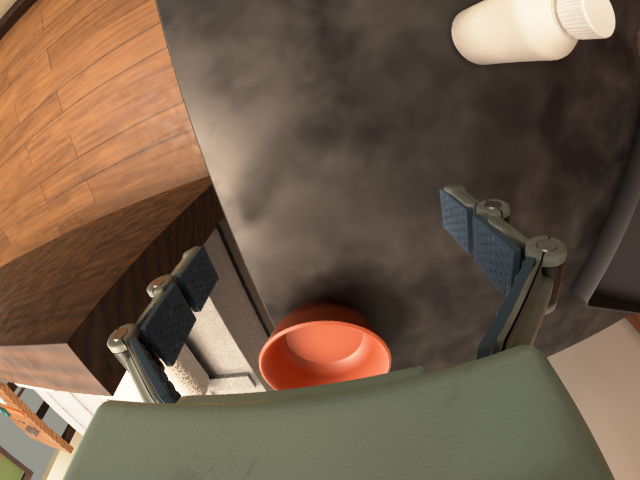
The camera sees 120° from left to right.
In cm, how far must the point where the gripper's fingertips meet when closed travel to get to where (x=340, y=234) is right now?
5.0

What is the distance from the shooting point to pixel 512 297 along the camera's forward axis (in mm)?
73

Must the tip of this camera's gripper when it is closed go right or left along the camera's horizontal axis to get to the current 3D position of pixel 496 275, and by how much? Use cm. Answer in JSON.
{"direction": "right", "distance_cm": 6.9}

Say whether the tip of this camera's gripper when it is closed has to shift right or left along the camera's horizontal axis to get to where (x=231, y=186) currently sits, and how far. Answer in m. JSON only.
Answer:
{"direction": "left", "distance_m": 0.062}

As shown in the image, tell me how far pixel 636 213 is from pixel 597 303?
4.34 inches

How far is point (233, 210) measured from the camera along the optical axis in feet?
0.688

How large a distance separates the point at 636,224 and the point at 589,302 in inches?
4.36

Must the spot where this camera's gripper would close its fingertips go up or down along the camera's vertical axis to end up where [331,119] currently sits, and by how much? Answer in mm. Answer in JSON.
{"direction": "up", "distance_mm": 73}

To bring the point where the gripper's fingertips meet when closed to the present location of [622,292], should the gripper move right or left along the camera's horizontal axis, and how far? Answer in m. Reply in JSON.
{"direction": "right", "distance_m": 0.391}

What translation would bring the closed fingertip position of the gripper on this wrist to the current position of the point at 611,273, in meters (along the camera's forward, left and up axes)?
(0.067, -0.336, -0.041)

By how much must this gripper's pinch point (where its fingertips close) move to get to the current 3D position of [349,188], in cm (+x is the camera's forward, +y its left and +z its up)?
(3.3, -1.9, 3.2)

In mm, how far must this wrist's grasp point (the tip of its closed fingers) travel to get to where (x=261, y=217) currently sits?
61

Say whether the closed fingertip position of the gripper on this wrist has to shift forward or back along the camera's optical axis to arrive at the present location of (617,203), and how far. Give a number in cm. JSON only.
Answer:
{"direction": "forward", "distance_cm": 2.5}

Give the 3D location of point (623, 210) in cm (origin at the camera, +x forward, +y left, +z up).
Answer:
(18.7, -28.8, 2.8)

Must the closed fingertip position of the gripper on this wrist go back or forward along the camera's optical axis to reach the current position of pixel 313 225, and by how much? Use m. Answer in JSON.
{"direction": "forward", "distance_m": 0.045}

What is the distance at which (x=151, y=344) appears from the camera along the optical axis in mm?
112

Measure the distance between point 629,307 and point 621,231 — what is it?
160mm

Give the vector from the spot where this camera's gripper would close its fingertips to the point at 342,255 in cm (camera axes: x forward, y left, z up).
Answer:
(5.6, -1.6, -1.4)

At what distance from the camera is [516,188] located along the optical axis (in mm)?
201

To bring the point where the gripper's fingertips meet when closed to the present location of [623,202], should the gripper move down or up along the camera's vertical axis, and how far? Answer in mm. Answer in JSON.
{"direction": "up", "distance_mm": 34}
